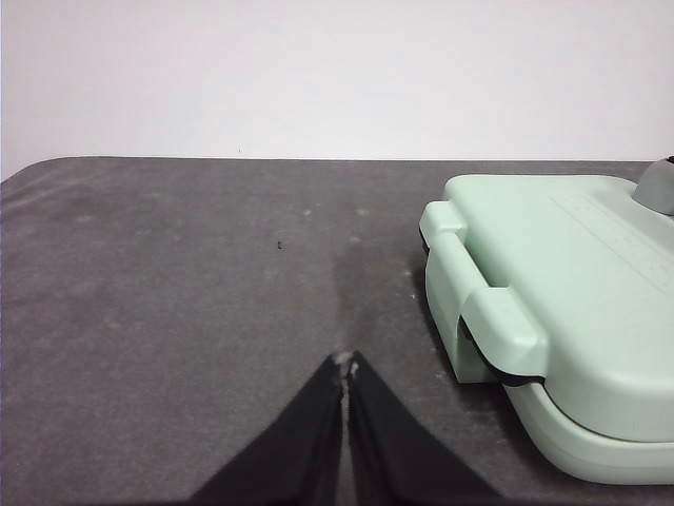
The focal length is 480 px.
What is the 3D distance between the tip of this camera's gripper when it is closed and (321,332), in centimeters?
22.8

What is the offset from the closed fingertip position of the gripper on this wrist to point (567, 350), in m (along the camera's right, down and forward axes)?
(0.099, 0.014, 0.092)

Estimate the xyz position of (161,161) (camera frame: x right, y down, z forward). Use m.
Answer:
(-0.256, -0.128, 0.672)

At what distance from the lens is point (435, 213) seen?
357mm

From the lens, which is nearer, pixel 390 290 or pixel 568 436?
pixel 568 436

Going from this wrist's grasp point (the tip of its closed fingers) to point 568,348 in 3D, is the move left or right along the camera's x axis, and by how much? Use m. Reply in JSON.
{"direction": "right", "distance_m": 0.099}

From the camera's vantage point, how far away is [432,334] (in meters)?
0.35

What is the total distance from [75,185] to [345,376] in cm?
58.9

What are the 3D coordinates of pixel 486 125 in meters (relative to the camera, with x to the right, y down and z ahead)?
(0.210, -0.190, 0.714)

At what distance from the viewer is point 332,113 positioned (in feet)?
2.25

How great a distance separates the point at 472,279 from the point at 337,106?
46.5cm

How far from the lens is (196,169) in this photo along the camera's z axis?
2.131 feet

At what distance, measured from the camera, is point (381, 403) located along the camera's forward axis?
91 millimetres

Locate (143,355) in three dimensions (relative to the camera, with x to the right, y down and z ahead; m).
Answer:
(-0.134, 0.068, 0.319)

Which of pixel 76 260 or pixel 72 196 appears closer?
pixel 76 260

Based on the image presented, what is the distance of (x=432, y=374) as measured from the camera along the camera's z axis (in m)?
0.31

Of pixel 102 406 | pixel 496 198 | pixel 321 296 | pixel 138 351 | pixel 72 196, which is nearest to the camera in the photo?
pixel 102 406

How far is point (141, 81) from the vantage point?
0.64 meters

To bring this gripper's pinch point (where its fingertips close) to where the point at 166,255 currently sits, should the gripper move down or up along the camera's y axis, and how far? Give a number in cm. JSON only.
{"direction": "up", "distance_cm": 2.8}

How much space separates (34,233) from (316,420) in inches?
19.12

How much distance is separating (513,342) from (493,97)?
1.818ft

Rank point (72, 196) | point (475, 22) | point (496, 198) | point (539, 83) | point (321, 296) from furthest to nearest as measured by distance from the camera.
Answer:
point (539, 83) → point (475, 22) → point (72, 196) → point (321, 296) → point (496, 198)

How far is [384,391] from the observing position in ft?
0.32

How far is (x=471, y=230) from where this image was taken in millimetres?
329

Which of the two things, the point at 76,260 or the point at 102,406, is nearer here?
the point at 102,406

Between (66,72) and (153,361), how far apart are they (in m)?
0.50

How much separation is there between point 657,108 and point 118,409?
0.81 m
